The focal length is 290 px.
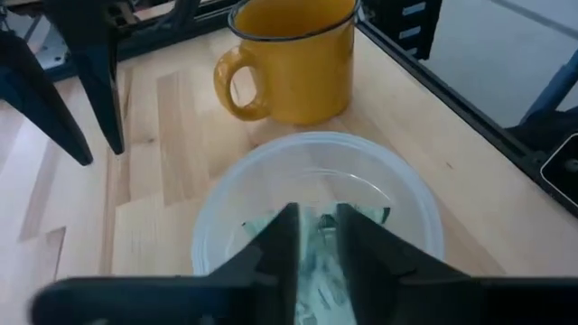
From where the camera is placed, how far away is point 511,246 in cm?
18.7

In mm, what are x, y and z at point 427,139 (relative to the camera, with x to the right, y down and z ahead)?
(117, -22, 251)

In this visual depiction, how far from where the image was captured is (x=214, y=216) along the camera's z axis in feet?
0.447

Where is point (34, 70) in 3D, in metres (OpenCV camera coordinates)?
(-0.126, -0.046, 0.142)

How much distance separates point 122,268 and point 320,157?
6.88 inches

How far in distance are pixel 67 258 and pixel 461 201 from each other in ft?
1.014

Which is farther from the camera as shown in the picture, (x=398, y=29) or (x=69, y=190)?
(x=398, y=29)

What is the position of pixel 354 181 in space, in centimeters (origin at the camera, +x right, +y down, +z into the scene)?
(3.7, 0.9, 17.4)

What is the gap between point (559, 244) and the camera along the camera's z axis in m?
0.183

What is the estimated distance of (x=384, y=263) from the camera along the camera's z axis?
63 mm

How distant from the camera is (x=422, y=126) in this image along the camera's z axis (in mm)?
261

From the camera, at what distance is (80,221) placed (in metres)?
0.254

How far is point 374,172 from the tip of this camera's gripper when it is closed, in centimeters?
6.5

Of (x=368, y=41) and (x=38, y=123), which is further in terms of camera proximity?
(x=368, y=41)

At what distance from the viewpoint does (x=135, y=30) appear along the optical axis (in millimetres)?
434

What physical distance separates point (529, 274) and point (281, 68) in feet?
0.718

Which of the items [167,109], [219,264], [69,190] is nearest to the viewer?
[219,264]

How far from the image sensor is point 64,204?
27.0 cm

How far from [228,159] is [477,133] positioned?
21.9cm

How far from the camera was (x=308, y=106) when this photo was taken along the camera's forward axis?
0.878 ft

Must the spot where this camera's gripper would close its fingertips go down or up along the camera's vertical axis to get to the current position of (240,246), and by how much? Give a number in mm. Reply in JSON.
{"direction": "down", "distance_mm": 19}

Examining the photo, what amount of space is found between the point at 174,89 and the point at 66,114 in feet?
0.730

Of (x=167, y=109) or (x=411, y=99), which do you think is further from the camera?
(x=167, y=109)

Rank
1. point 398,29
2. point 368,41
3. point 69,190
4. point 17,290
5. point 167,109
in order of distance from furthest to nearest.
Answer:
point 398,29, point 368,41, point 167,109, point 69,190, point 17,290

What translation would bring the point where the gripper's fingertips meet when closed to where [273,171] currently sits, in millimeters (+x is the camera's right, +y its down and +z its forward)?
(-20, -15, 51)

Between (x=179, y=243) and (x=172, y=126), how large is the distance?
0.143m

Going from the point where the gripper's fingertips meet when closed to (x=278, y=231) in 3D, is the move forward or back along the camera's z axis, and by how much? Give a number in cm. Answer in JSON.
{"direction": "back", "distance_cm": 2.9}
